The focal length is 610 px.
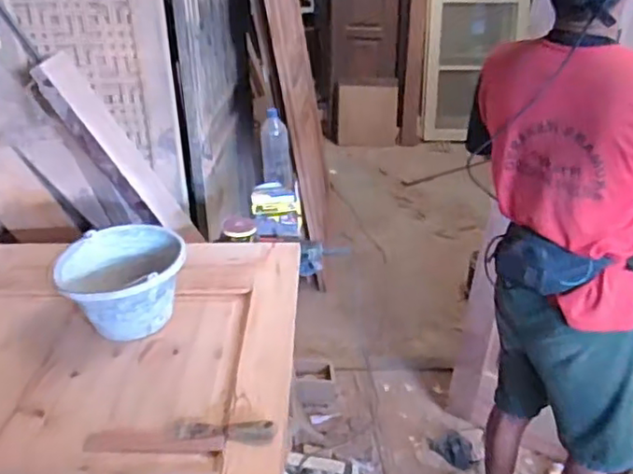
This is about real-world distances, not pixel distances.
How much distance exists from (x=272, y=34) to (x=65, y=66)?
3.291 ft

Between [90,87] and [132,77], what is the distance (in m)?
0.136

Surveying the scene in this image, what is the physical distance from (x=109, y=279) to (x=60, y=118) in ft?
2.168

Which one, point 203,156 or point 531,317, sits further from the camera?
point 203,156

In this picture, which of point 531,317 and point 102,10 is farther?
point 102,10

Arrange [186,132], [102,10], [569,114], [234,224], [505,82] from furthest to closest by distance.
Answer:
[186,132]
[102,10]
[234,224]
[505,82]
[569,114]

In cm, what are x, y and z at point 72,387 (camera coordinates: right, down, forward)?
(-47.3, 29.2, 118.9)

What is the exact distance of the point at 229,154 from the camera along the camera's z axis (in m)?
2.854

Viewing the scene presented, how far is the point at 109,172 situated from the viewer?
1.836 m

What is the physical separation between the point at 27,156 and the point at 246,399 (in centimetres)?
117.9

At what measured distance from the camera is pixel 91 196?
6.370 feet

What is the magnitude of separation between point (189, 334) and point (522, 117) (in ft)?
2.692

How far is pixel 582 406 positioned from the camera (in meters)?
1.385

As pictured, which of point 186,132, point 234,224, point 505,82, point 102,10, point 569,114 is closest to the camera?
point 569,114

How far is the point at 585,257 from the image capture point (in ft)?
4.033

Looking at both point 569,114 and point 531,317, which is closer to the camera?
point 569,114

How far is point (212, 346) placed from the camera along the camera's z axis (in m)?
1.265

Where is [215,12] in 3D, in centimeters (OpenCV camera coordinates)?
(-40.5, -89.8, 245.6)

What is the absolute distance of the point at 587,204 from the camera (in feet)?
3.849

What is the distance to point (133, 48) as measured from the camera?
192.7cm

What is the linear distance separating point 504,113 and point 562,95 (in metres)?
0.156

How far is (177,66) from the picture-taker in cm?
203.9

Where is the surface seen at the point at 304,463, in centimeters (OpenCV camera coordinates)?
(-3.8, 74.2, 201.2)
